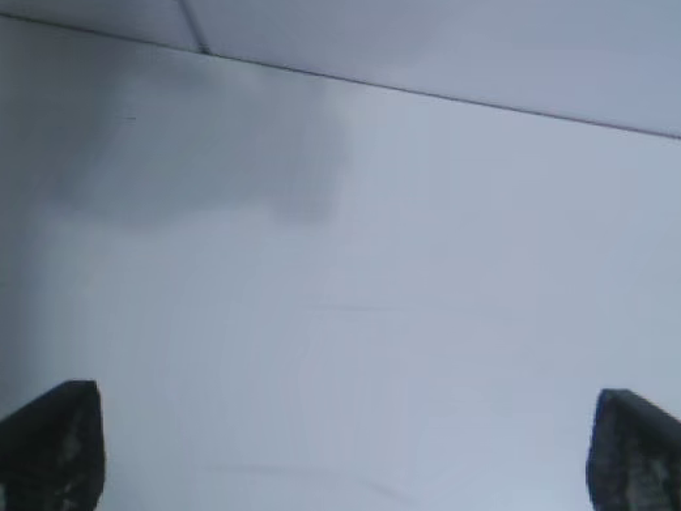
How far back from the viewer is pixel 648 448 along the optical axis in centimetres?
10.2

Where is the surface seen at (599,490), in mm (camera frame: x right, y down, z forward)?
(45, 41, 117)

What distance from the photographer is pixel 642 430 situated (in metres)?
0.103

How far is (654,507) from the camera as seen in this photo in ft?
0.329

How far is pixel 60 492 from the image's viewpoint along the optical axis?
10.5 centimetres

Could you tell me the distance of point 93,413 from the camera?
11.5 cm

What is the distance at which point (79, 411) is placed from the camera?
0.109 meters

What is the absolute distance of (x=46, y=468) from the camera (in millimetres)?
100

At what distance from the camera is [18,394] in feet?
1.017

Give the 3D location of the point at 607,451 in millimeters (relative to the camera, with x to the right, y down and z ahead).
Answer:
(46, 34, 115)

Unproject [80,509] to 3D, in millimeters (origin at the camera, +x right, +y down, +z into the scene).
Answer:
(-43, 42, 112)

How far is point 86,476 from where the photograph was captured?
113mm
